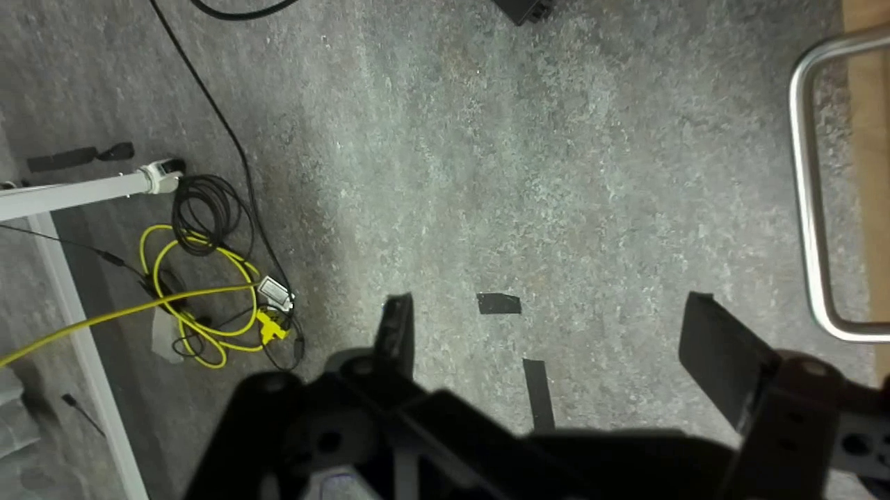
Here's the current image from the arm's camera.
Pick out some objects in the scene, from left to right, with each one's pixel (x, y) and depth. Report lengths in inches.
metal tube frame: [16, 203]; 45.0 in
black tape strip: [81, 156]; 64.1 in
black coiled cable: [206, 209]; 57.7 in
black tape strip: [489, 303]; 45.2 in
black tape strip: [537, 382]; 45.4 in

